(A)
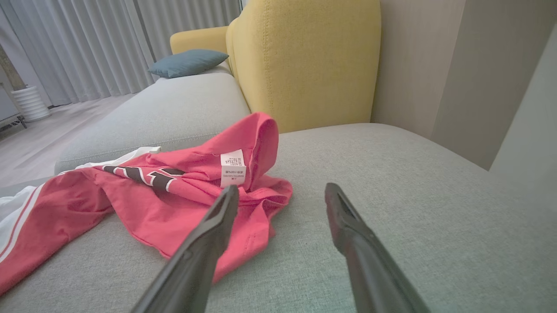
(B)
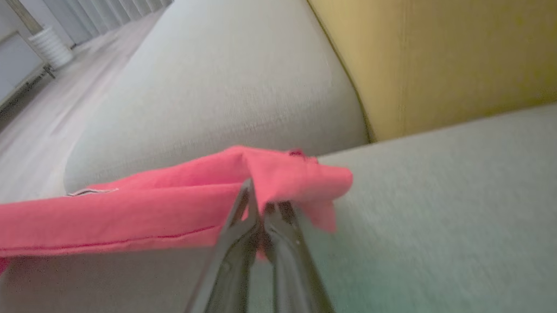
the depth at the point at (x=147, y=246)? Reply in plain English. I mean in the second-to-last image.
0.21 m or so.
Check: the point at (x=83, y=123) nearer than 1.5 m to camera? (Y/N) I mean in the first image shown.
N
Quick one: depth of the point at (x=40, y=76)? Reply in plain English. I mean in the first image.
Somewhere near 2.85 m.
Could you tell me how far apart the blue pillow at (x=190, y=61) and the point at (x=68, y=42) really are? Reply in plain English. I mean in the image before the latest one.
It's about 2.76 m.
